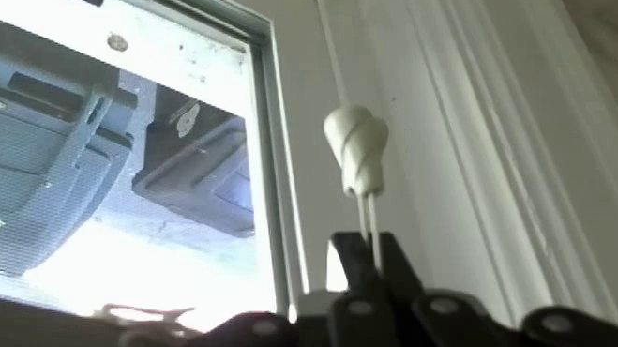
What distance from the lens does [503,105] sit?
287 mm

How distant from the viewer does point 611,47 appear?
1.608 ft

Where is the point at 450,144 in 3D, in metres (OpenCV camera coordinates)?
(0.055, -0.011, 0.279)

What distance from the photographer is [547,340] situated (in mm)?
120

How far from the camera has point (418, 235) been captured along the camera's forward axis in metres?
0.270

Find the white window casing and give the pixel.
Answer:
(483, 126)

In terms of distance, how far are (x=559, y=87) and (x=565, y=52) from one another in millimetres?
34

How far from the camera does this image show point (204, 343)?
114 mm

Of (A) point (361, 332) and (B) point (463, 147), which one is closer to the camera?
(A) point (361, 332)

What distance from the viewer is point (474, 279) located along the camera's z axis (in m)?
0.247

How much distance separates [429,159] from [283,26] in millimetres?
94

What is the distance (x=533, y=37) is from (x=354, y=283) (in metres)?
0.241

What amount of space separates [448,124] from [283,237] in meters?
0.086

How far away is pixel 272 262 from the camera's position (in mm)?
246

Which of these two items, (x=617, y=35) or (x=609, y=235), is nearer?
(x=609, y=235)

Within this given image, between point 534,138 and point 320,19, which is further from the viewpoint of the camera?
point 320,19

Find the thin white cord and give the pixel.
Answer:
[373,223]

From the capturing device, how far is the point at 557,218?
0.253m

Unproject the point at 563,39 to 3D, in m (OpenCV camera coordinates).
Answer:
(0.125, -0.066, 0.355)
